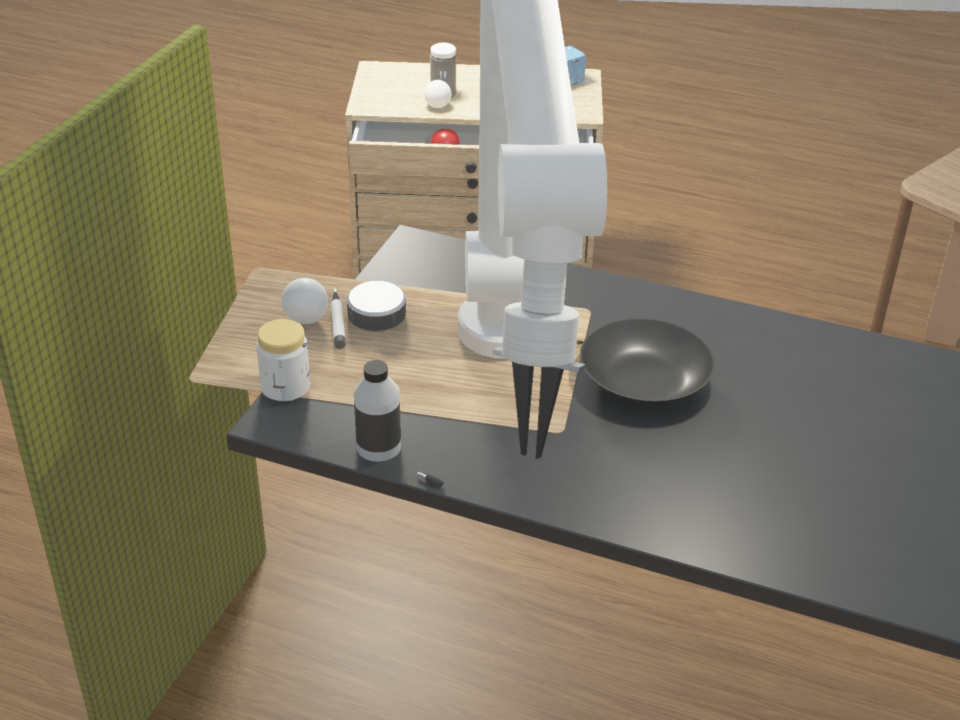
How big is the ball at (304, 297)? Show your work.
True span ≈ 6.5 cm
Edge pixels: (304, 278), (304, 324)
Span in the image = 324 - 278 = 46 px
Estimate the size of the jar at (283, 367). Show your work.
True span ≈ 10.9 cm
Edge pixels: (278, 319), (287, 400)
Span in the image = √((287 - 278)² + (400 - 319)²) = 81 px
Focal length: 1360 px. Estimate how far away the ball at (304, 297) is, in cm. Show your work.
Distance from the camera = focal length × true span / span in the image = 1360 × 6.5 / 46 = 192.2 cm
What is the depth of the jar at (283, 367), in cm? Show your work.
Distance from the camera = focal length × true span / span in the image = 1360 × 10.9 / 81 = 183.0 cm
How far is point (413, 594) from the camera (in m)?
2.73
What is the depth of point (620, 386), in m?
1.85
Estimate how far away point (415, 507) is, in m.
2.93
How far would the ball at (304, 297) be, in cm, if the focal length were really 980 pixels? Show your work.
Distance from the camera = focal length × true span / span in the image = 980 × 6.5 / 46 = 138.5 cm
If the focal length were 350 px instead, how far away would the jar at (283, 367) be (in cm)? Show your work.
Distance from the camera = focal length × true span / span in the image = 350 × 10.9 / 81 = 47.1 cm
